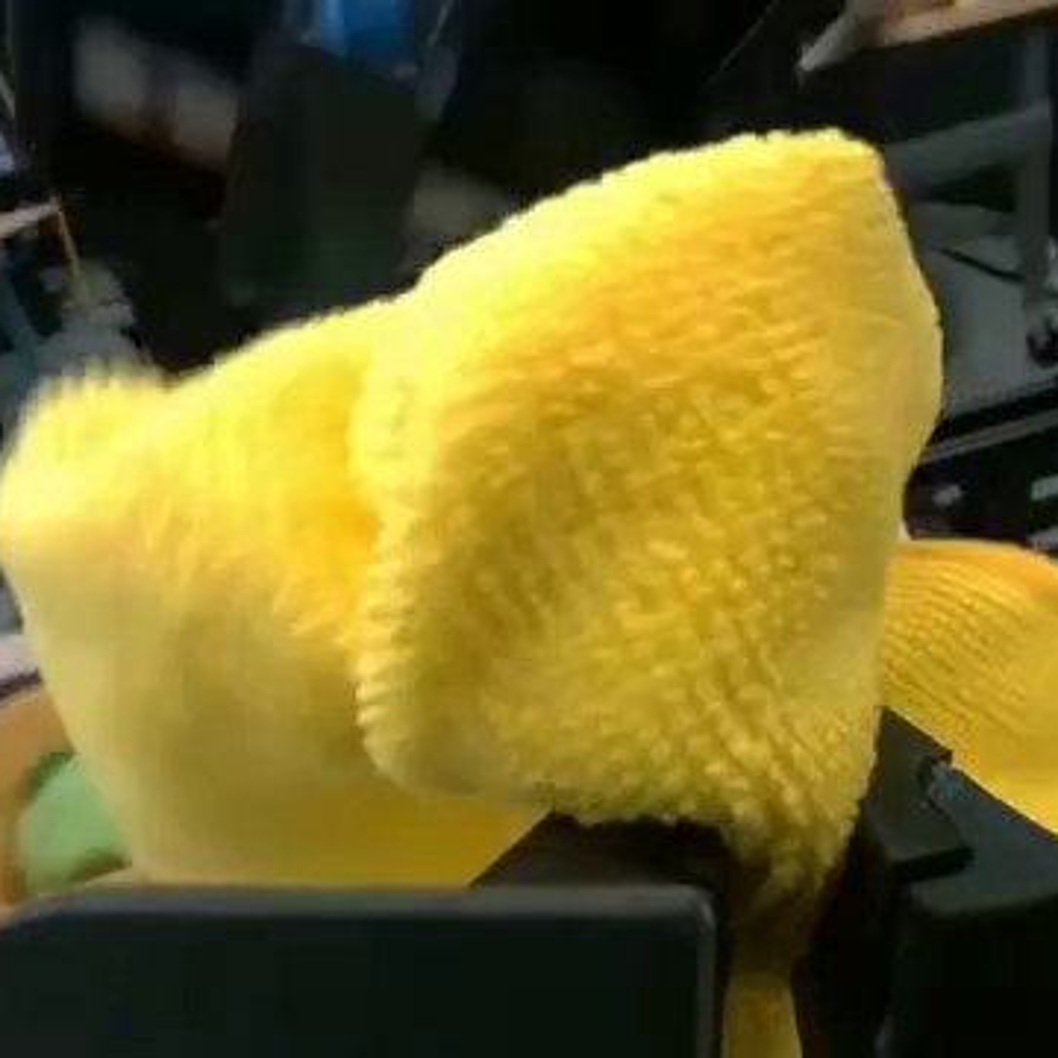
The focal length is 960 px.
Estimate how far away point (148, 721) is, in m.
0.087
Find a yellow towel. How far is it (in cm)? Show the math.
Pixel: (462, 571)
Opposite edges: (524, 217), (798, 936)
Size in the image = √((798 − 524)² + (936 − 217)²) = 769 px
True size ≈ 5.8 cm
Depth = focal length × true size / size in the image = 960 × 5.8 / 769 = 7.2 cm
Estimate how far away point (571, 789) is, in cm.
6.9
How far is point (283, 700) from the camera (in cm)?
8.1
